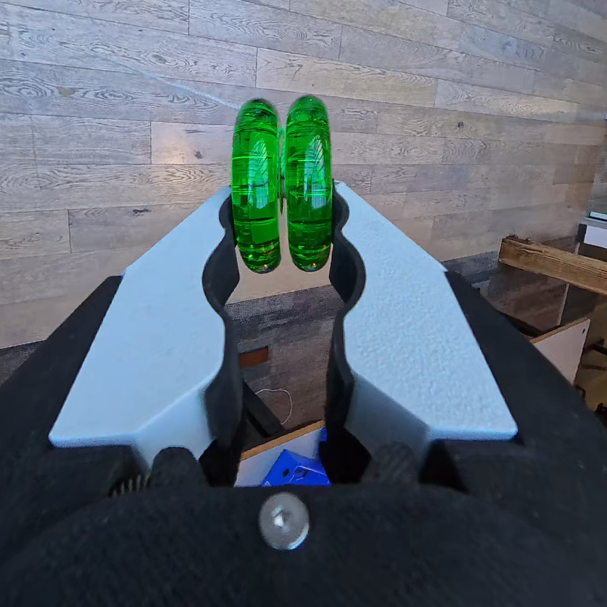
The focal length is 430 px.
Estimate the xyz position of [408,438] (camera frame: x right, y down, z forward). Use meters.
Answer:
(0.016, 0.019, 0.070)

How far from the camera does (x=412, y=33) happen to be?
6.726ft

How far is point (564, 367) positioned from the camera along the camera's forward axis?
2912 mm

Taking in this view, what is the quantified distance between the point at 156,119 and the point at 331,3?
38.70 inches

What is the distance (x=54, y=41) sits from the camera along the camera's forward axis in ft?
4.070

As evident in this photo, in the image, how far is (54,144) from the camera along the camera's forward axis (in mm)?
1374

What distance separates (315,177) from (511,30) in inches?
127.36

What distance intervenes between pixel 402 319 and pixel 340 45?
2153mm

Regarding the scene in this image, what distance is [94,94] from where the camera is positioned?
1.368 m

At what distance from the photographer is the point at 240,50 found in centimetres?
158.3

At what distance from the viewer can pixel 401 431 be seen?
0.233 feet

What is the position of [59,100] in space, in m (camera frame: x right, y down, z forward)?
(-0.837, -0.701, 1.321)

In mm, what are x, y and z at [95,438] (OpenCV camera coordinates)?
(-31, 18, 67)

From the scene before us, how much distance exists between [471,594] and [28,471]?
0.057 metres

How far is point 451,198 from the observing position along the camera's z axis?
2758 mm

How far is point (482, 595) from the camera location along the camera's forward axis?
52 mm
